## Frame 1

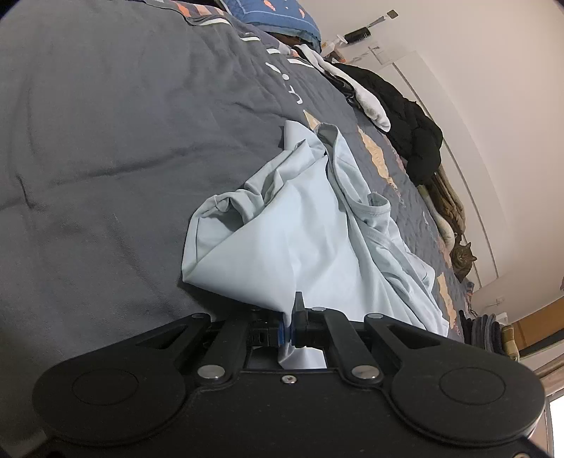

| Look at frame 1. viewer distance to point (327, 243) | 7.9 inches |
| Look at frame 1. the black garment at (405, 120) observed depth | 46.9 inches |
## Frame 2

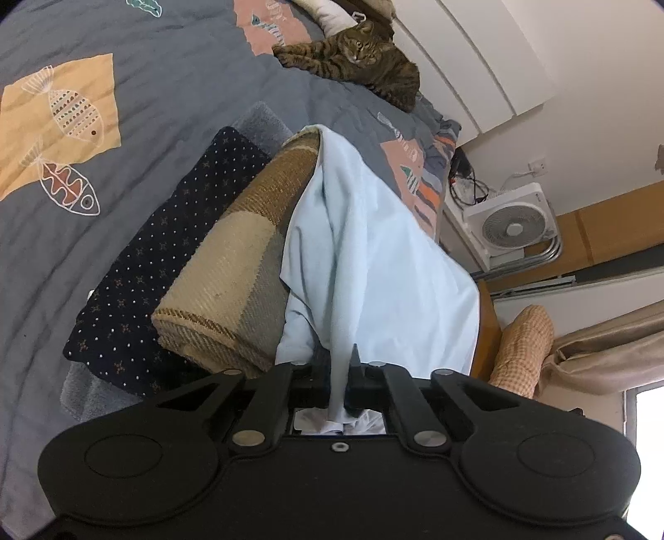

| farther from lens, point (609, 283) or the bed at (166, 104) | Point (609, 283) |
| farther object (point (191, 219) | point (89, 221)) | Point (89, 221) |
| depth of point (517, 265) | 41.3 inches |
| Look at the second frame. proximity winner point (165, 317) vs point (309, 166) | Point (165, 317) |
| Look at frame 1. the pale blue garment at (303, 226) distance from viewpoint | 7.6 inches |
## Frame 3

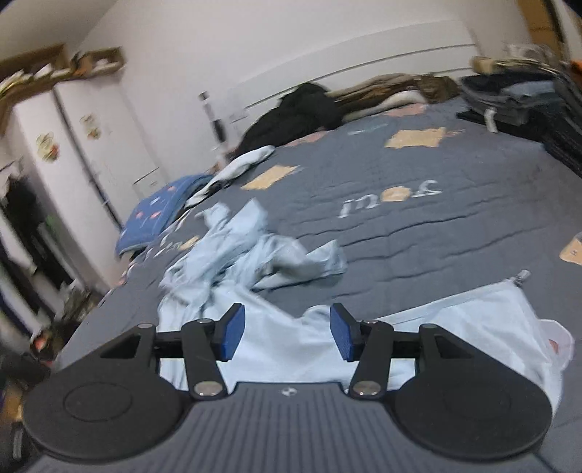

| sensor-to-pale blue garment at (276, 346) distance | 11.0 inches |
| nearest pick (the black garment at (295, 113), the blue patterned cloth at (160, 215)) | The blue patterned cloth |
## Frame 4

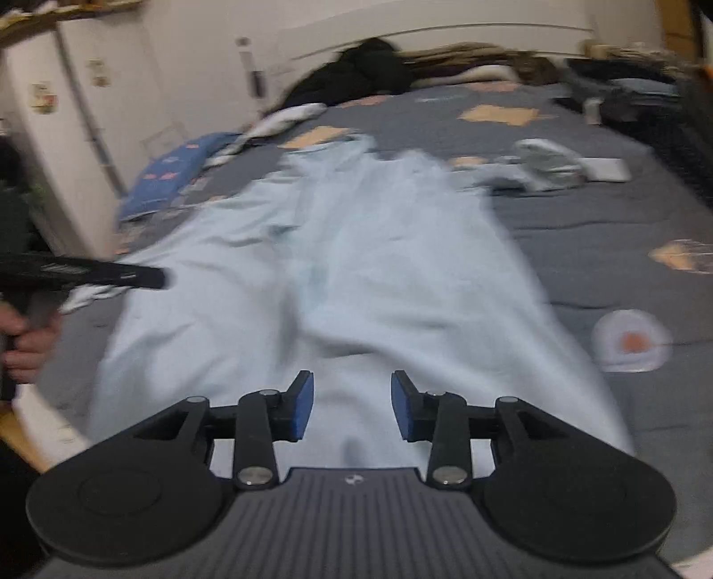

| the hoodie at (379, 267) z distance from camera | 12.3 inches |
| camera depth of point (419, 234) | 13.7 inches |
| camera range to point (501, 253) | 11.3 inches |
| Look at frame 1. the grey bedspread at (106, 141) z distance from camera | 4.4 inches |
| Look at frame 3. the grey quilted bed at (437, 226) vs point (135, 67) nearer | The grey quilted bed at (437, 226) |
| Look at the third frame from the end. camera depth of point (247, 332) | 5.4 inches |
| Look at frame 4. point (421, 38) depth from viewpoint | 51.7 inches |
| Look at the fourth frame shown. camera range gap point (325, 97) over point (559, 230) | 38.8 inches |
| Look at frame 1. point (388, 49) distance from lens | 54.6 inches |
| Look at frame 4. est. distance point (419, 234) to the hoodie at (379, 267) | 2.8 inches |
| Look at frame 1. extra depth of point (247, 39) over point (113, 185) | 9.2 inches |
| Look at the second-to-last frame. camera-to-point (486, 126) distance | 23.3 inches |
